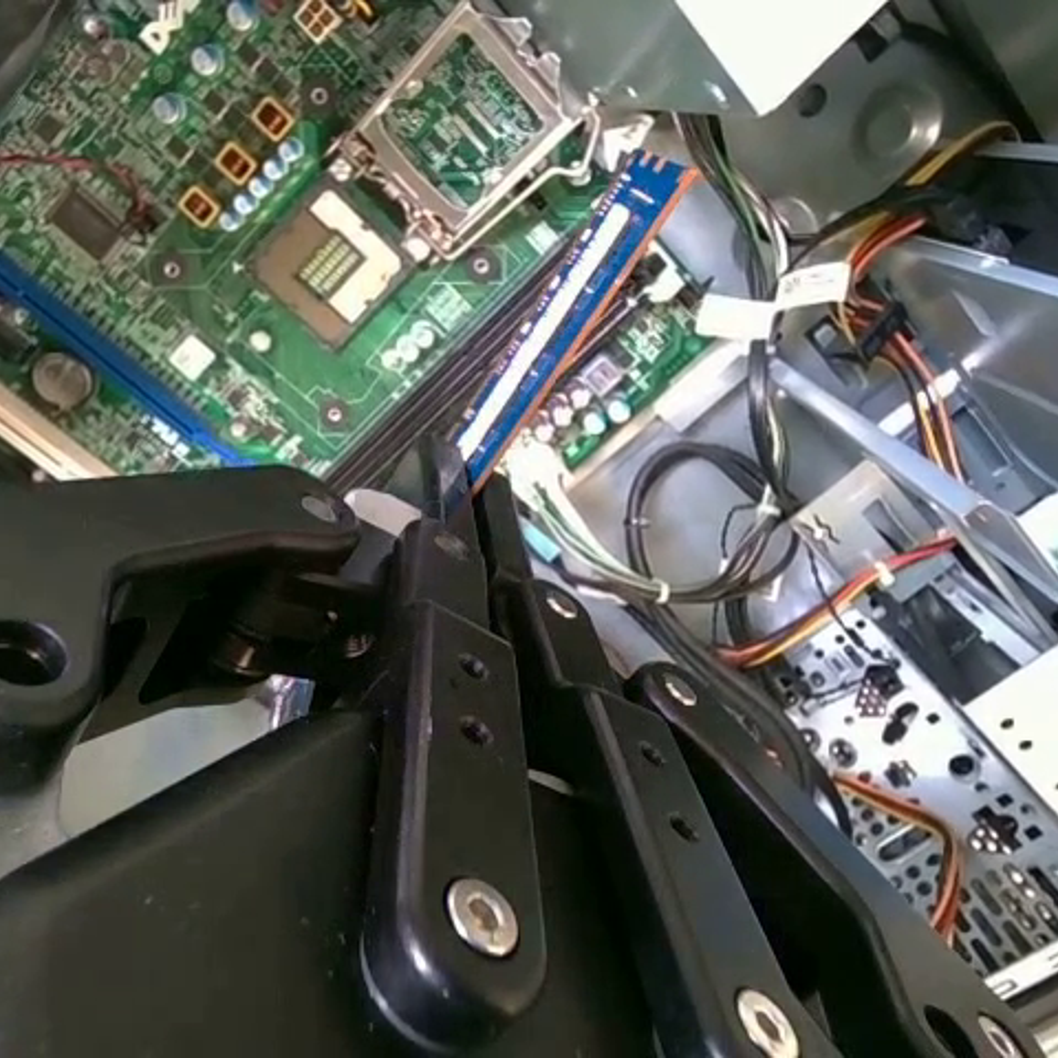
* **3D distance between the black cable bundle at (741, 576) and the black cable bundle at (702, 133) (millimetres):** 150
